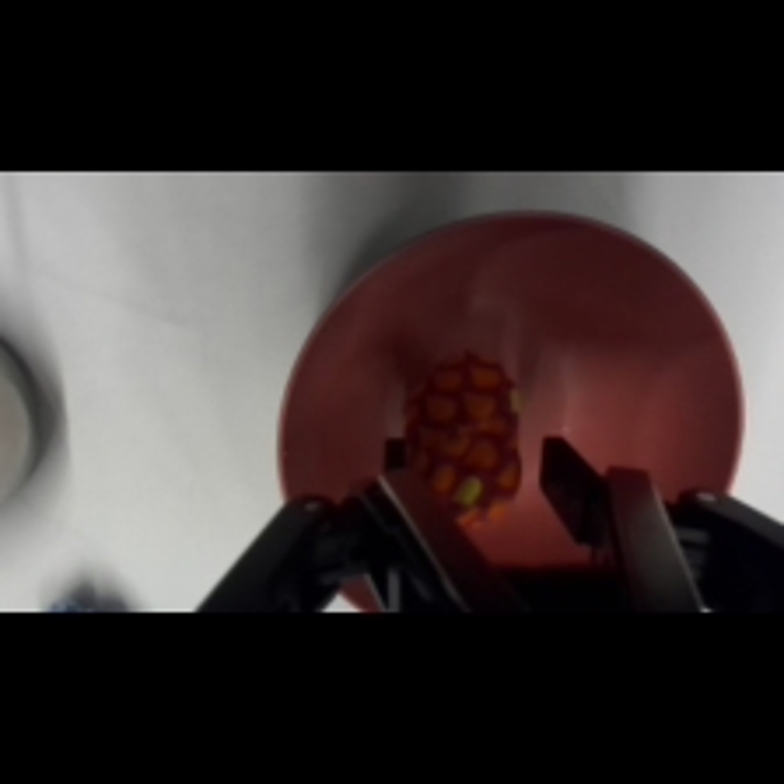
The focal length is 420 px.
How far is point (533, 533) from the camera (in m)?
0.214
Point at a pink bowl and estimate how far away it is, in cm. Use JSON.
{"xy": [666, 351], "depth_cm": 17.6}
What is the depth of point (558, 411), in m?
0.215
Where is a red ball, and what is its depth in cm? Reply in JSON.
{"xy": [467, 439], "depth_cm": 12.8}
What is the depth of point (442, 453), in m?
0.128
